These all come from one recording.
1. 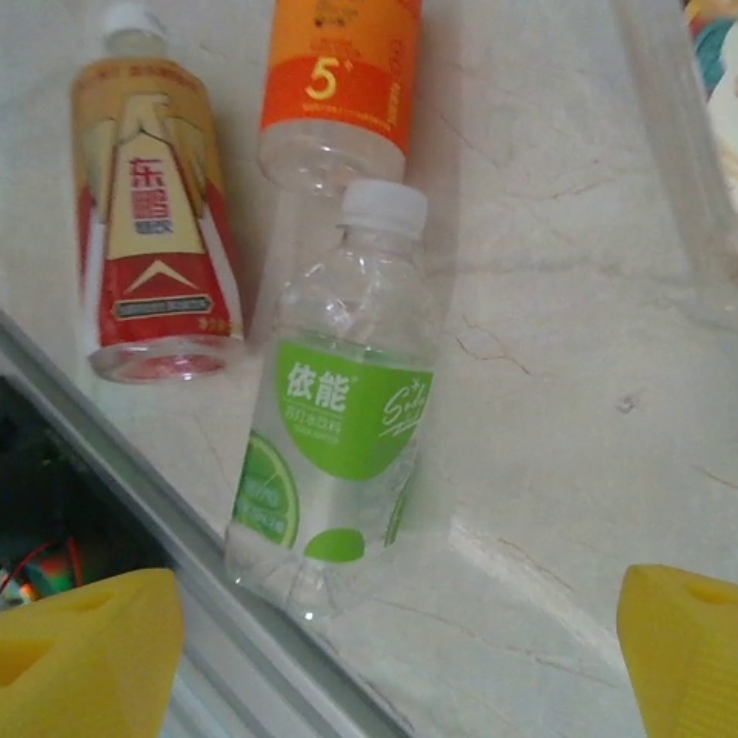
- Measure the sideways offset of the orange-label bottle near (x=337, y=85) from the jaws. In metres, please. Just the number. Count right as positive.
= -0.020
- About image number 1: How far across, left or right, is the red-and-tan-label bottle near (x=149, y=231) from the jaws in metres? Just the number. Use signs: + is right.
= -0.101
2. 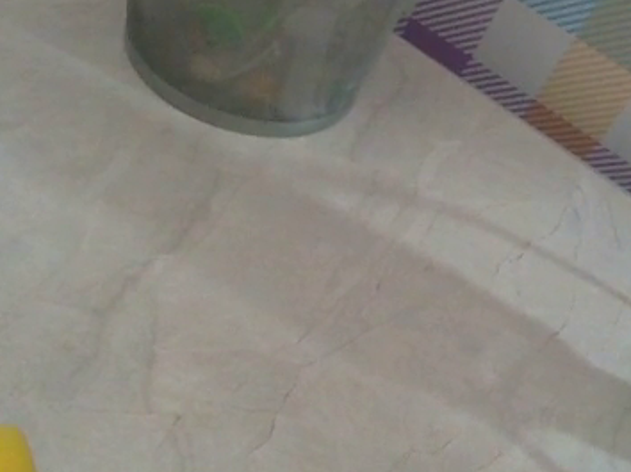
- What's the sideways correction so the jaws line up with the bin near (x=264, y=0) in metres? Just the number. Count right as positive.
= -0.079
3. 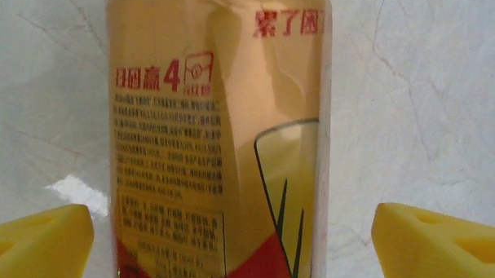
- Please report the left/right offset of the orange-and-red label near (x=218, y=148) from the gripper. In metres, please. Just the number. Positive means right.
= -0.003
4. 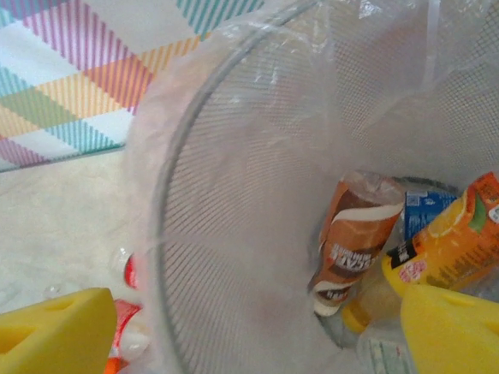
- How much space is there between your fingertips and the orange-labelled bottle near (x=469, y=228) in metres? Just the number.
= 0.235
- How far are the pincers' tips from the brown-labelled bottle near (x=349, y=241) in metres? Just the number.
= 0.217
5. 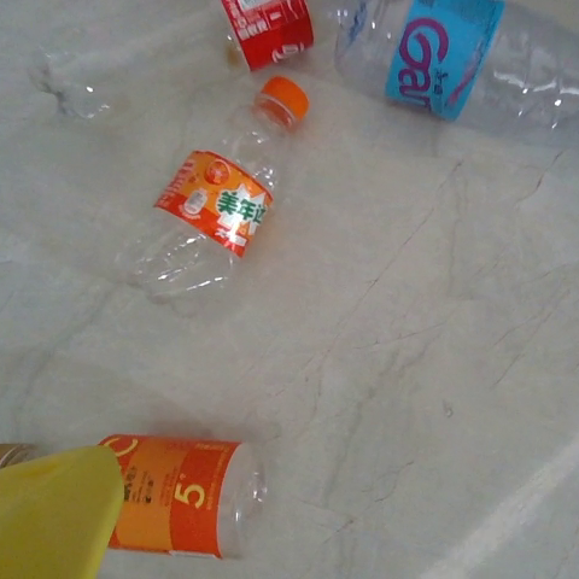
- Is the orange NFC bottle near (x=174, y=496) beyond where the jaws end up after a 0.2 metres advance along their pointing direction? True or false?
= False
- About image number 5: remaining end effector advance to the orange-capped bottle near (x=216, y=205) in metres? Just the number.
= 0.183
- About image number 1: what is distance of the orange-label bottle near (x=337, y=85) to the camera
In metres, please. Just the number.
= 0.210
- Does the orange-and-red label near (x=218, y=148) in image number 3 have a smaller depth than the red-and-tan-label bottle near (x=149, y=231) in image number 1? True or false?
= True
